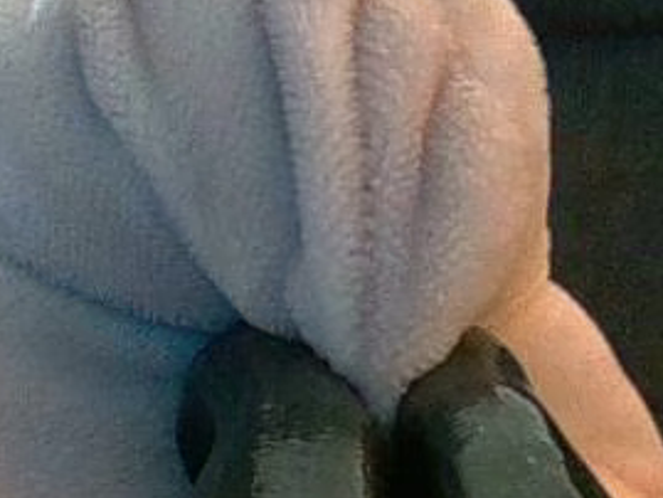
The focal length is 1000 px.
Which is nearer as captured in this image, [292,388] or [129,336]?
[292,388]

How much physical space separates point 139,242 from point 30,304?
14mm

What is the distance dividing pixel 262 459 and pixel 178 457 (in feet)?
0.10

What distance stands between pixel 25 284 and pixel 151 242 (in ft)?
0.05

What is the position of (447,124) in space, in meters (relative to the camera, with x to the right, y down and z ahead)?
(0.010, -0.010, 0.086)

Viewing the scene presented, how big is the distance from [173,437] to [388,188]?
34 mm

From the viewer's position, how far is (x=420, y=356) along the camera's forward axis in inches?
3.24

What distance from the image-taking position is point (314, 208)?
3.23 inches

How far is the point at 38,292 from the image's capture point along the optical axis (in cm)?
9.8

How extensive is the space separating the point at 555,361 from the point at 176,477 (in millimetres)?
43

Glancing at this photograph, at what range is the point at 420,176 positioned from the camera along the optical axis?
0.09 meters

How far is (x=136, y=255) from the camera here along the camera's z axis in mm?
94

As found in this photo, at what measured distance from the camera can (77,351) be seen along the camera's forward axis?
0.10 metres

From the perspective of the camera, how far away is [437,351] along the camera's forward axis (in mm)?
83

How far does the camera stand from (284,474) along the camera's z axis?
66 millimetres

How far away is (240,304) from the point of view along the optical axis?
89 mm

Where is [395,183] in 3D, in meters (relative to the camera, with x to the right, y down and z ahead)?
(0.005, -0.005, 0.084)

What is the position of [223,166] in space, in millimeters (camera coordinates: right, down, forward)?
(-10, -7, 87)
